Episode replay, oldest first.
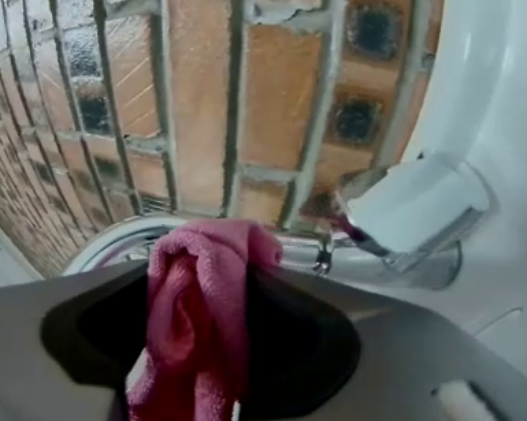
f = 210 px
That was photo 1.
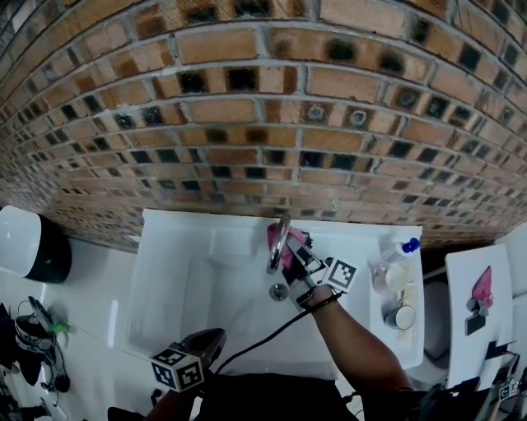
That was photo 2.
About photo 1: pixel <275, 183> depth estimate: 19 centimetres
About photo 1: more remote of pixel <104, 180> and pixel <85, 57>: pixel <104, 180>
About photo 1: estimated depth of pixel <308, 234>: 14 centimetres
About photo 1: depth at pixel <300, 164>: 18 centimetres
